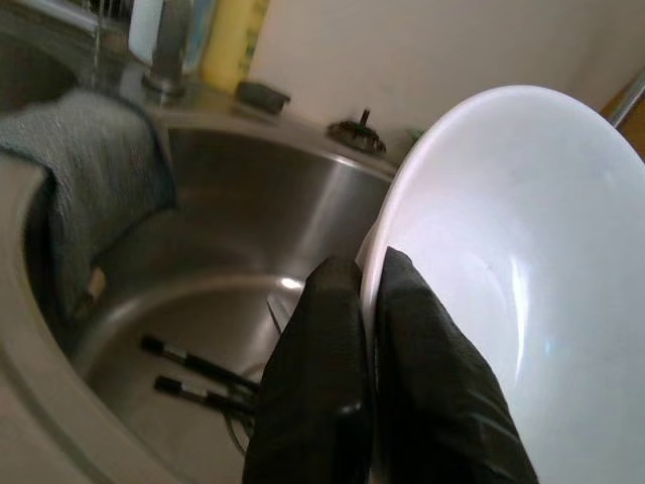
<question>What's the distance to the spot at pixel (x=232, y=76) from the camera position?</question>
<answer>425 millimetres.</answer>
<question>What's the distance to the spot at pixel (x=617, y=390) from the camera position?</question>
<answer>144 millimetres.</answer>
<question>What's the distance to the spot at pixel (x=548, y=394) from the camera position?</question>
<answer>150 millimetres.</answer>
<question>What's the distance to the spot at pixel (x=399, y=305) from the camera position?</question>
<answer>69 millimetres.</answer>
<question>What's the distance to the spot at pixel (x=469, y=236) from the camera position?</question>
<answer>143 millimetres.</answer>
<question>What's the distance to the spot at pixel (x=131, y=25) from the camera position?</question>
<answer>386 millimetres.</answer>
